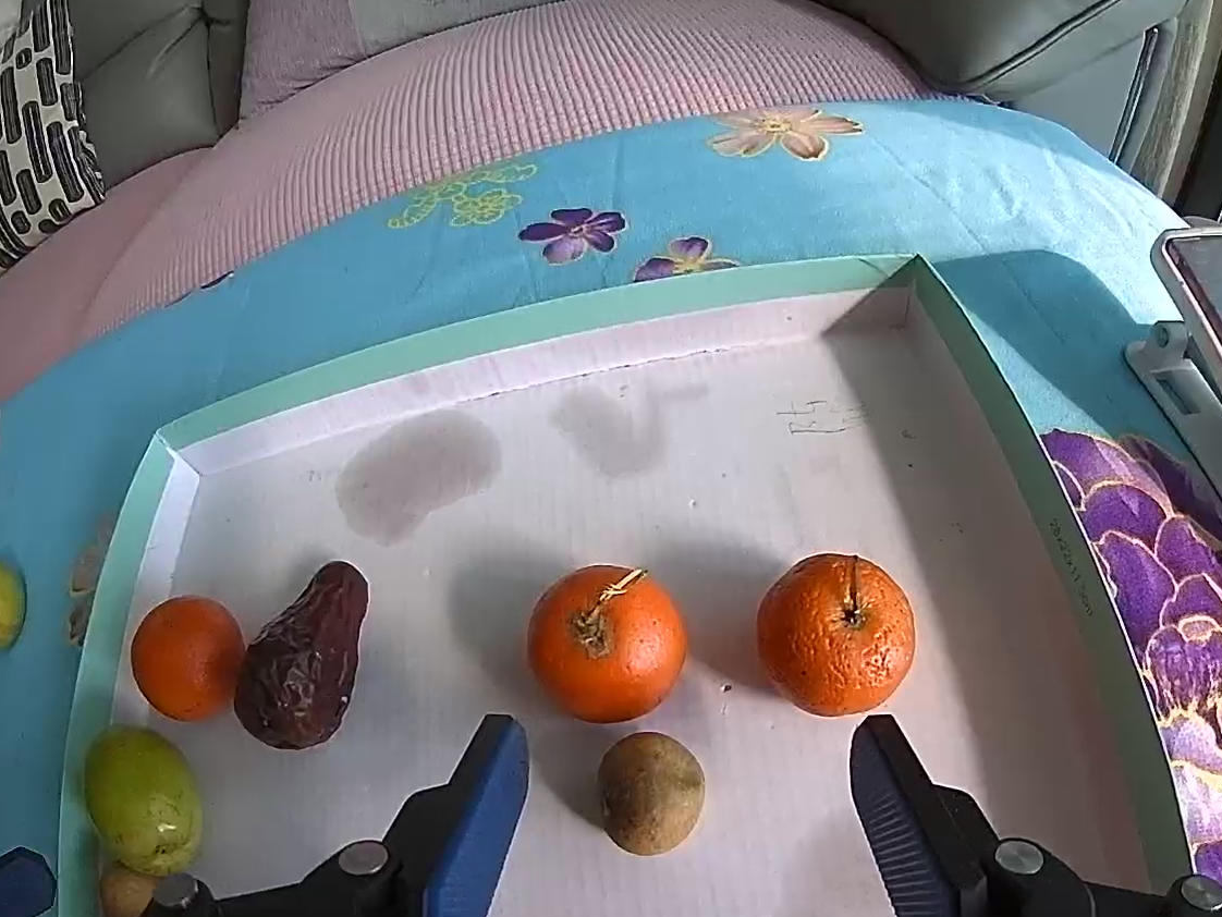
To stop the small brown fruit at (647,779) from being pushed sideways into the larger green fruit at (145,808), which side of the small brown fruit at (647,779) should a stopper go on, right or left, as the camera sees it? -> left
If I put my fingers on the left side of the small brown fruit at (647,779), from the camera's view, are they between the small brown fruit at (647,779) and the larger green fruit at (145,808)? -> yes
